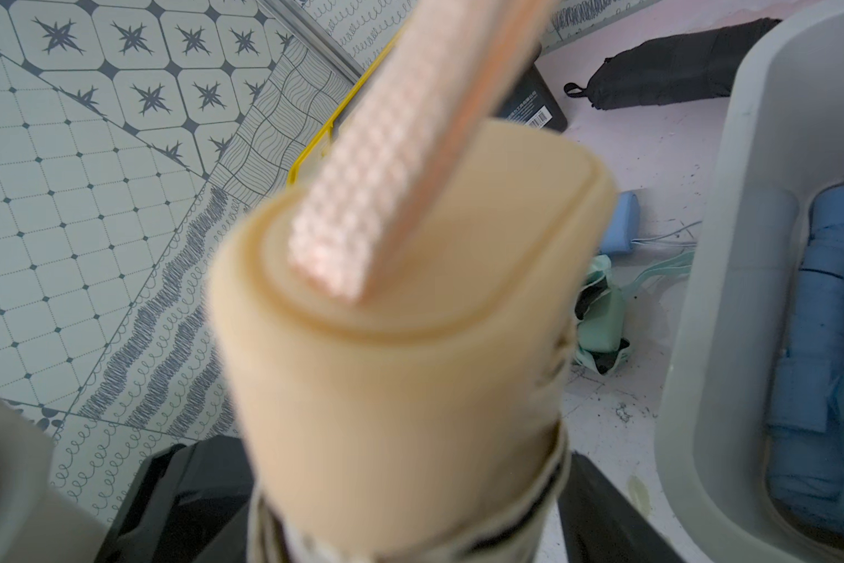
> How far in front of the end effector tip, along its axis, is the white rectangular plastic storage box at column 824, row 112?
13 cm
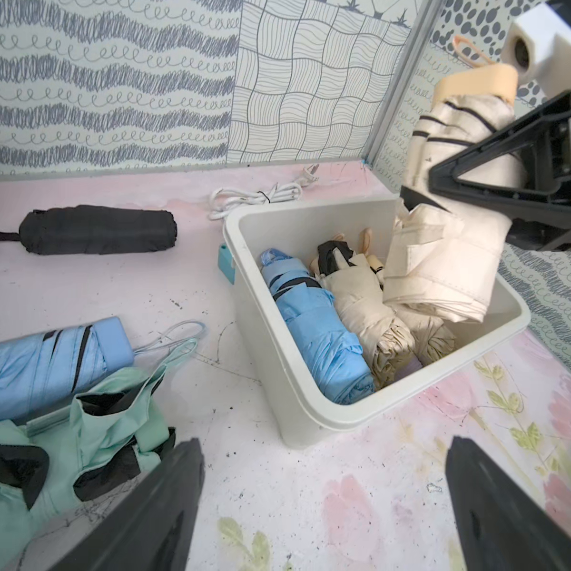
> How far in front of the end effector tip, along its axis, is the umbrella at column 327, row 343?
18 cm
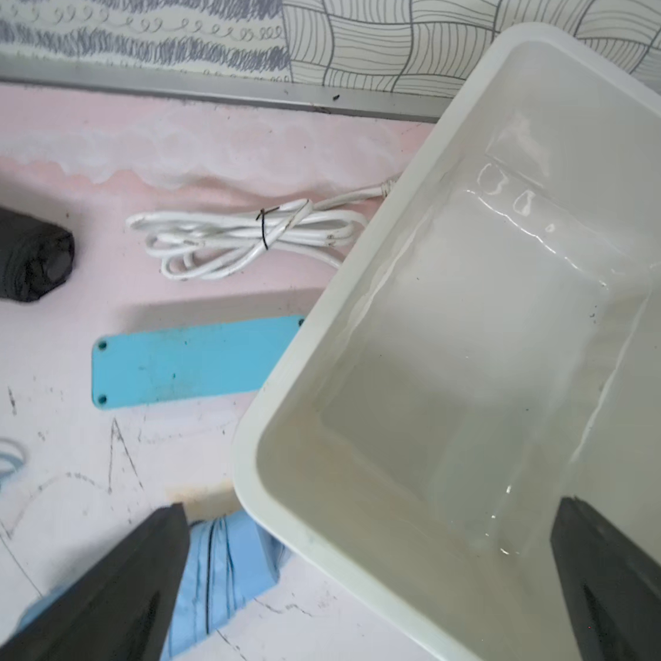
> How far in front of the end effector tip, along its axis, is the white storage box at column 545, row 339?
24 cm
